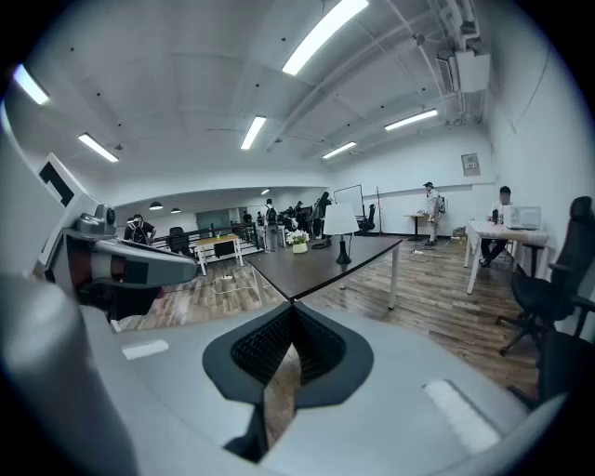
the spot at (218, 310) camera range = 151cm
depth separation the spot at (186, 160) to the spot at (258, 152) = 101cm
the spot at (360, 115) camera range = 265cm
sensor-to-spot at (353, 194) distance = 376cm
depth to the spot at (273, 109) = 252cm
